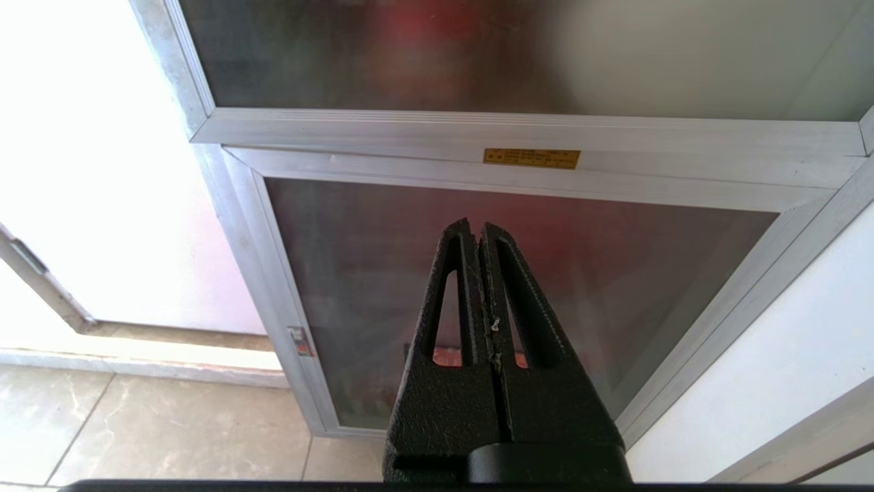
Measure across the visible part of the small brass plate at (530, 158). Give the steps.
True span ≈ 8.9 cm
Endpoints: (483, 157), (578, 160)
Span in the image = √((578 − 483)² + (160 − 157)²) = 95 px
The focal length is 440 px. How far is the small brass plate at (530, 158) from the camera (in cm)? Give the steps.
Depth = focal length × true span / span in the image = 440 × 8.9 / 95 = 41.2 cm
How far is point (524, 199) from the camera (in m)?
0.455
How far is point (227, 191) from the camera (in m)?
0.474
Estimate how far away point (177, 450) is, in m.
1.123
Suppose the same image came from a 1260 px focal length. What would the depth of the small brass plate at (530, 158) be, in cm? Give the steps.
Depth = focal length × true span / span in the image = 1260 × 8.9 / 95 = 118.0 cm
